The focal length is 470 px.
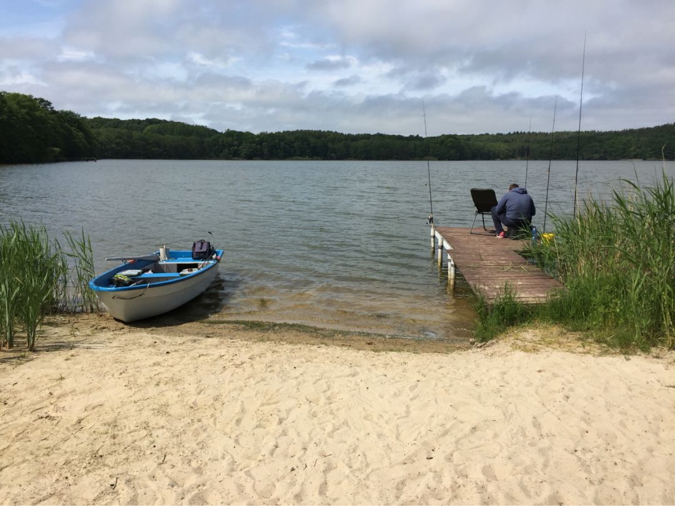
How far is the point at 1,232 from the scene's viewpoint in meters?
7.27

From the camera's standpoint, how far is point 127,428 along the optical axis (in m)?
3.74

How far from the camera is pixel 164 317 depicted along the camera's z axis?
803 cm

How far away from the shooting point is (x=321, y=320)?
7898mm

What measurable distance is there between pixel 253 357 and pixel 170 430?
1.80 m

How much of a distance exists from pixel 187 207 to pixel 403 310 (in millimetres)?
18226

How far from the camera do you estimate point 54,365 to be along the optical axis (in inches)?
195

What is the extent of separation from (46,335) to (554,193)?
28051mm

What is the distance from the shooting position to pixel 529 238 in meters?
9.96

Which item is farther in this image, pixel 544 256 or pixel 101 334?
pixel 544 256

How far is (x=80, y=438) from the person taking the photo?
3.58m

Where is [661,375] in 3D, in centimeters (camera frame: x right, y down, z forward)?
(304, 115, 441)

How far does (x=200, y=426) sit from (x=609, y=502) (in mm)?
2918

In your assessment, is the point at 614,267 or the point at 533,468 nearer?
the point at 533,468

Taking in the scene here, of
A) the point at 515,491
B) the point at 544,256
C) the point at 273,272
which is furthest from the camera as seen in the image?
the point at 273,272

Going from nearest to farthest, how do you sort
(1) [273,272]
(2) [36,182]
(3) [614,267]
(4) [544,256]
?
(3) [614,267]
(4) [544,256]
(1) [273,272]
(2) [36,182]

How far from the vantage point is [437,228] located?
12781 millimetres

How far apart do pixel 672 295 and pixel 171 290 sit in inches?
273

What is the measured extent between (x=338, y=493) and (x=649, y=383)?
124 inches

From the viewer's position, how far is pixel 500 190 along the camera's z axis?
107ft

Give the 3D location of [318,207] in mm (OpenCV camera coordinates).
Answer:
(-975, -2349, 24047)

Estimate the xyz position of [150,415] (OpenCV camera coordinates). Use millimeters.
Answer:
(-1568, 1363, 3953)

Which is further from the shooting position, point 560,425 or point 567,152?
point 567,152
